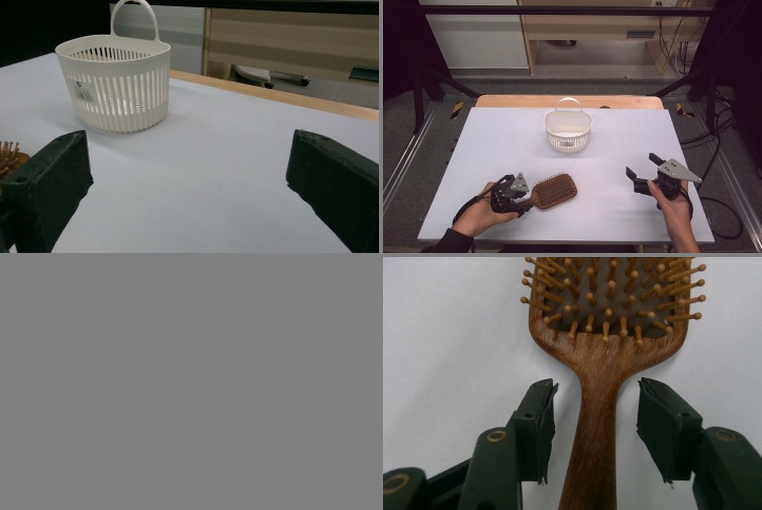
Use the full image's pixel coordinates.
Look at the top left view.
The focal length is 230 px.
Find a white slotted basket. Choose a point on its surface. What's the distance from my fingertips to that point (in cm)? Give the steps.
Where the fingertips would meet: pixel (186, 139), depth ≈ 11.2 cm
White slotted basket: pixel (113, 89), depth ≈ 26.7 cm
Ahead = object depth - fingertip depth = 26.7 - 11.2 = 15.5 cm
Right of the fingertips ≈ -7.3 cm
Down from the fingertips ≈ -4.9 cm
Distance = √(ahead² + right² + down²) = √(15.5² + (-7.3)² + (-4.9)²) = 17.8 cm
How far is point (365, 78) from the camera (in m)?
1.146
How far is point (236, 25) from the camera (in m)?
1.329
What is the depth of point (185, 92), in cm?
41.7
